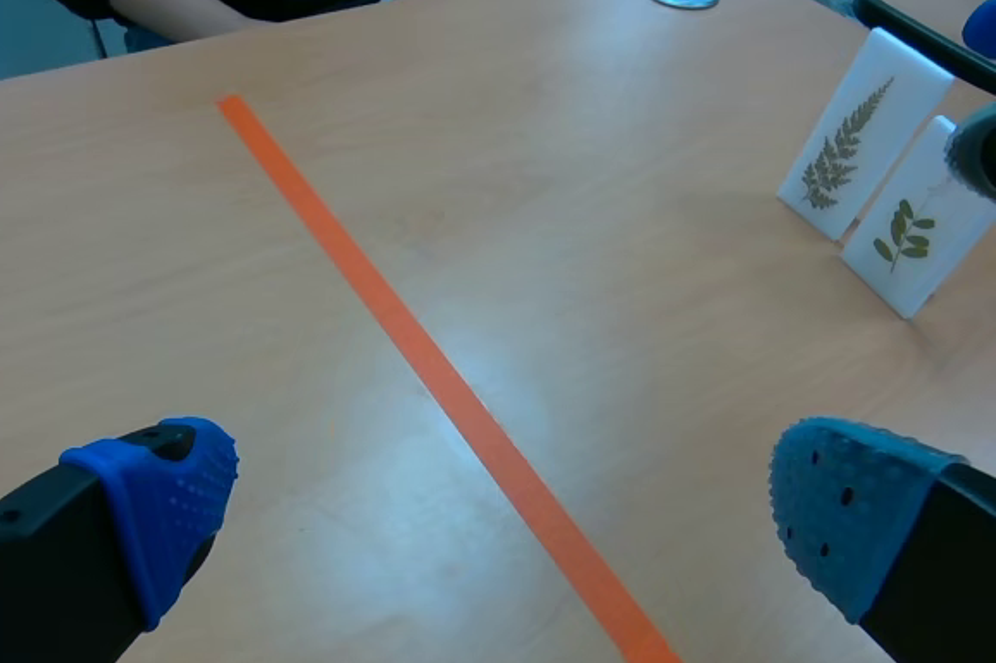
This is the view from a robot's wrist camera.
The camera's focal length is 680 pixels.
Edge to edge, how wide is the small leafy sprig card at pixel (895, 86)?
5.1 cm

Range to the small leafy sprig card at pixel (895, 86)?
37.4 cm

